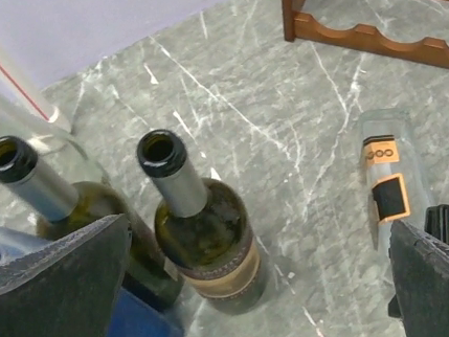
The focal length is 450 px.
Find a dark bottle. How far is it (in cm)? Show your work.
Position in the image: (202, 225)
Opposite edges: (163, 250), (234, 191)
Apparent size = sqrt((234 - 163)**2 + (250 - 191)**2) = 92 px
Real size ~ 7.0 cm
Distance from the camera = focal length * real size / apparent size = 450 * 7.0 / 92 = 34.2 cm
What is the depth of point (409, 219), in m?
0.480
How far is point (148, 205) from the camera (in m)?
0.572
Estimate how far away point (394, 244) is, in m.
0.147
